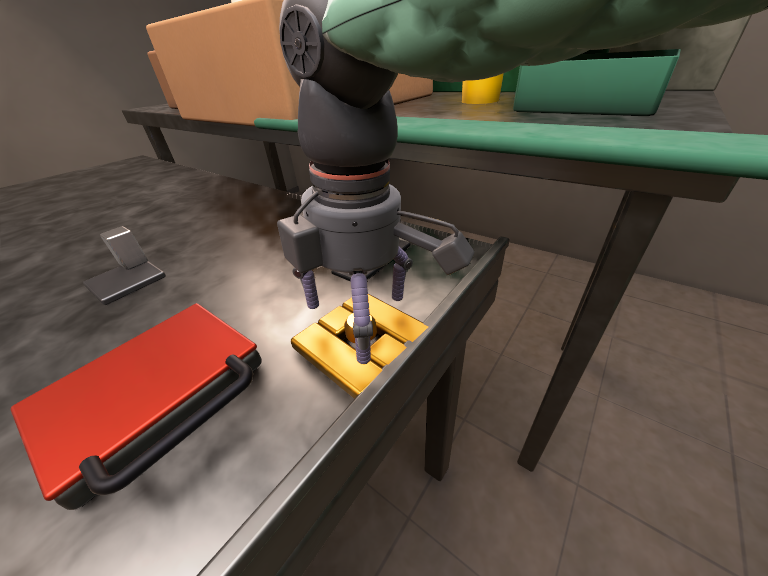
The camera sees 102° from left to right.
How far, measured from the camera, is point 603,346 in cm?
132.8

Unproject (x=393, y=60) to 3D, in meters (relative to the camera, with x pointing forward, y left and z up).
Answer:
(0.157, -0.005, 0.115)

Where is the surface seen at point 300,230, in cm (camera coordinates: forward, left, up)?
(23.3, 6.2, 4.3)

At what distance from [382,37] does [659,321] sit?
1.809 m

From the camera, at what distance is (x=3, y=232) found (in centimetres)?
71.1

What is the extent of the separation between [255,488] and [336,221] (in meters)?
0.222

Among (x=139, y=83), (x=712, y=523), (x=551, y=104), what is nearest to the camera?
(x=551, y=104)

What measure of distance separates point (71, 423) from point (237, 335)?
14.6cm

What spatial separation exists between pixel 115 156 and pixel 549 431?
2.677 metres

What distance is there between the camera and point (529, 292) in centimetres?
164.5

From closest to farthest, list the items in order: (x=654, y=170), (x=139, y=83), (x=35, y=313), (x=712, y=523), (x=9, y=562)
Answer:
(x=9, y=562) → (x=654, y=170) → (x=35, y=313) → (x=712, y=523) → (x=139, y=83)

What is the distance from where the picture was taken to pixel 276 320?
412mm

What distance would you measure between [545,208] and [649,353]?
0.927 m

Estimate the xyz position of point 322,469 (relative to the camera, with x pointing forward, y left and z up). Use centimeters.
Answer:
(25.0, 4.9, -14.6)

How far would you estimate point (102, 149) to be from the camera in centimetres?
189.0

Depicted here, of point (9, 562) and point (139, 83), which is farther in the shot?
point (139, 83)

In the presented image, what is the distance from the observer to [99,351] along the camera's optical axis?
386 millimetres

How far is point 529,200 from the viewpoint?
185.9 centimetres

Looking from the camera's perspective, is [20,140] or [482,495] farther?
[20,140]

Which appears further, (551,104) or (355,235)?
(551,104)

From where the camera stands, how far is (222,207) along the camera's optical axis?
0.753m

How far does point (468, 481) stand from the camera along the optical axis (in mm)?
947

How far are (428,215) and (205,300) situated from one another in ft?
6.775
